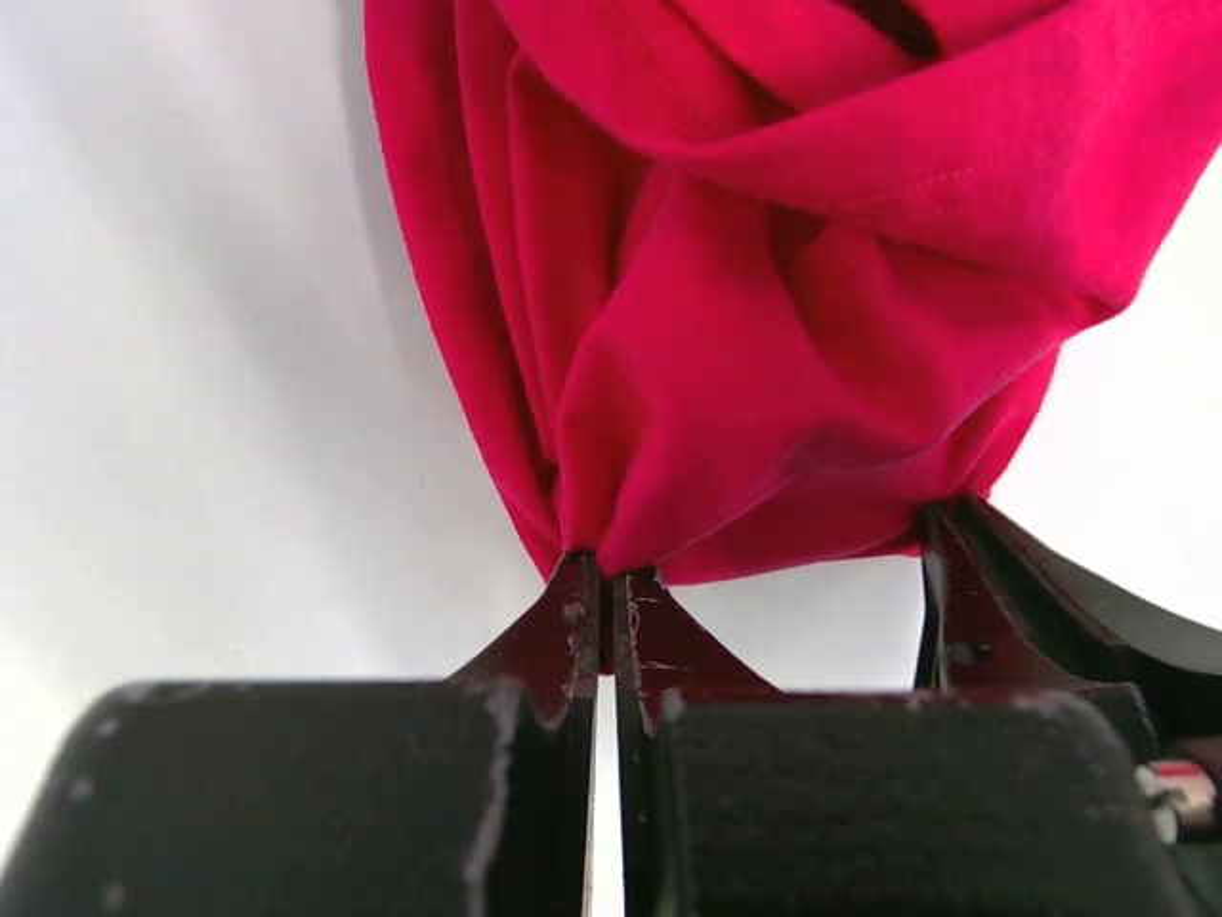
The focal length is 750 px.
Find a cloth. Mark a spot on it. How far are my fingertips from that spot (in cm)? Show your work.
Where the fingertips would meet: pixel (608, 553), depth ≈ 14.9 cm
Cloth: pixel (760, 258), depth ≈ 12.5 cm
Ahead = object depth - fingertip depth = 12.5 - 14.9 = -2.4 cm
Right of the fingertips ≈ 2.6 cm
Down from the fingertips ≈ -5.2 cm
Distance = √(ahead² + right² + down²) = √((-2.4)² + 2.6² + (-5.2)²) = 6.3 cm
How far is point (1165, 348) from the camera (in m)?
0.218
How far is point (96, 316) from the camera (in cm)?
15.3
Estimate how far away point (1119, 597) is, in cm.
14.6
